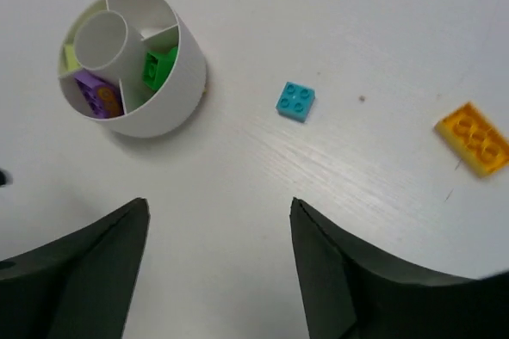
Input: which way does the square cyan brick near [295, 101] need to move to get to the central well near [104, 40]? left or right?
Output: Left
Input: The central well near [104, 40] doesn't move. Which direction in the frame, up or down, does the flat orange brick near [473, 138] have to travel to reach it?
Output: Up
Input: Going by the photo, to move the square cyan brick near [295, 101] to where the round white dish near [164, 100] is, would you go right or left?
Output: Left
